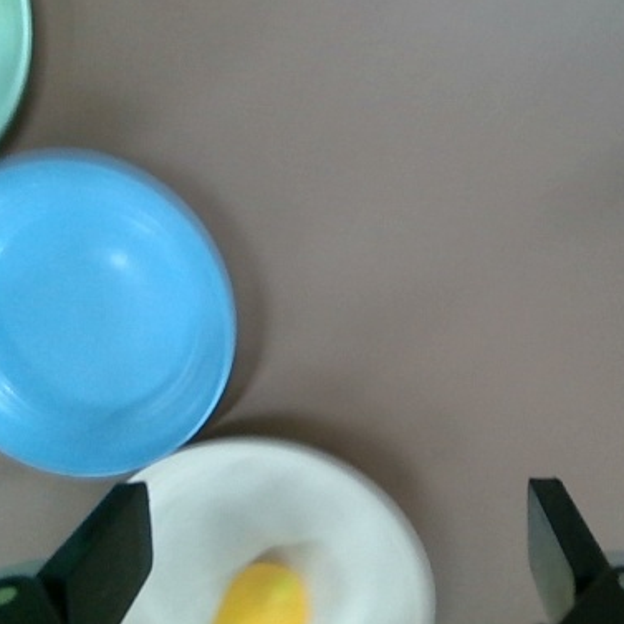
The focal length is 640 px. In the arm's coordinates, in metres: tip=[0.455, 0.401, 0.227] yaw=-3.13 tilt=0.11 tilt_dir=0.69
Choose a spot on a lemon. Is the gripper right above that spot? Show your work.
Lemon: pixel (262, 618)
Spot straight below the gripper: (392, 286)
Error right in the picture ≈ -0.075 m
Error up in the picture ≈ -0.192 m
Picture right, in the arm's axes = (cos(yaw), sin(yaw)) = (cos(-3.13), sin(-3.13)) = (-1.000, -0.012)
Picture up, in the arm's axes = (-sin(yaw), cos(yaw)) = (0.012, -1.000)
Move = error right × picture right + error up × picture up = -0.075 × (-1.000, -0.012) + (-0.192) × (0.012, -1.000) = (0.073, 0.193) m
Target = tip + move = (0.455, 0.401) + (0.073, 0.193) = (0.528, 0.594) m
Distance to move = √(0.073² + 0.193²) = 0.206 m
Lined up (within 0.02 m)? 0.206 ≥ 0.02, so no
